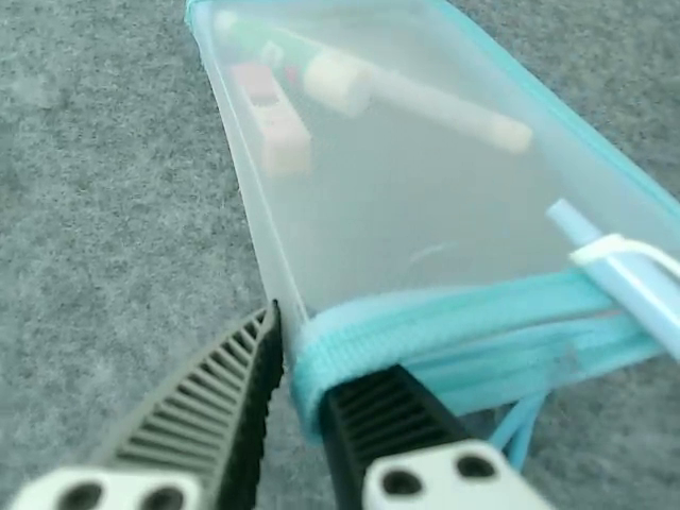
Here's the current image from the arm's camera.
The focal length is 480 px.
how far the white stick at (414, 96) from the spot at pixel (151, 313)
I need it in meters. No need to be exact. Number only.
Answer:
0.15
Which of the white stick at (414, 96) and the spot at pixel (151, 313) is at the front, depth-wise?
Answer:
spot at pixel (151, 313)
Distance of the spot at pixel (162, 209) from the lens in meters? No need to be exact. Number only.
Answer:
0.20
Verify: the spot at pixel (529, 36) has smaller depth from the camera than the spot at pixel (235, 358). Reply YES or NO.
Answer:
NO
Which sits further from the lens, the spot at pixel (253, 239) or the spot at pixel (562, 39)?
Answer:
spot at pixel (562, 39)
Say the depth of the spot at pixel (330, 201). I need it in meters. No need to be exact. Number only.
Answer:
0.19
